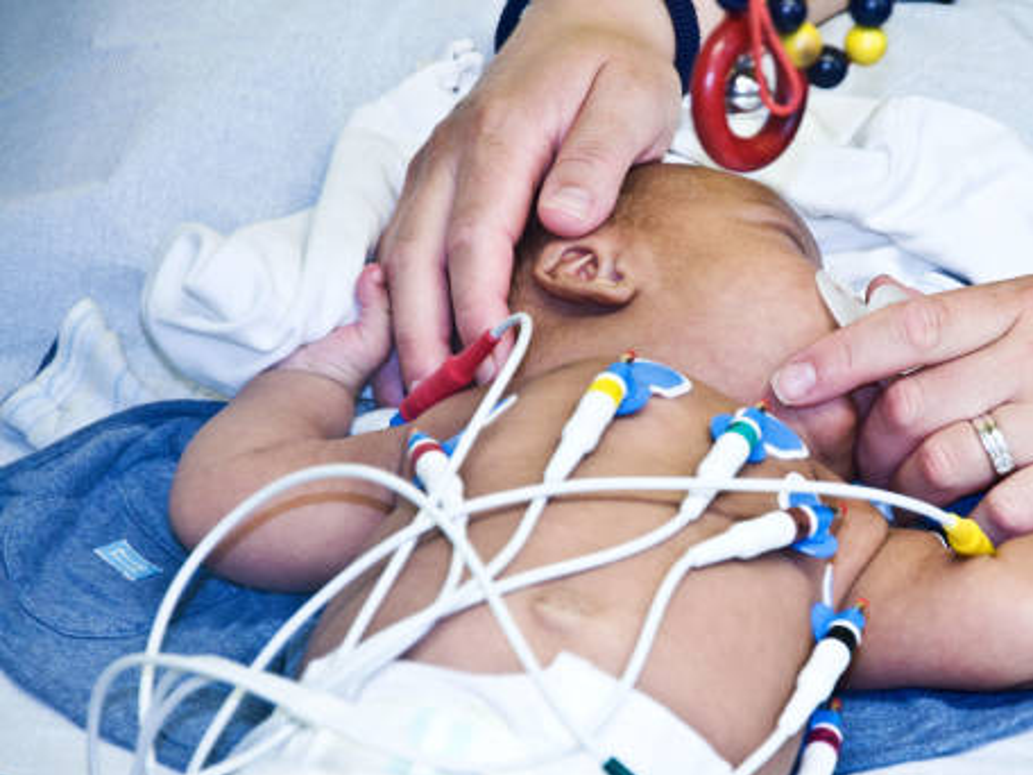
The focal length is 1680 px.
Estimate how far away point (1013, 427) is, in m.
0.504
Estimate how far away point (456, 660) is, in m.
0.424
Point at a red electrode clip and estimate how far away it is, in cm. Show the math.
Pixel: (451, 375)
Opposite edges: (402, 418), (508, 325)
Span in pixels = √((508 - 402)² + (418 - 325)²) = 141 px
Real span ≈ 4.2 cm
Distance from the camera = focal length × real span / span in pixels = 1680 × 4.2 / 141 = 50.0 cm
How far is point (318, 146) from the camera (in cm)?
67.1
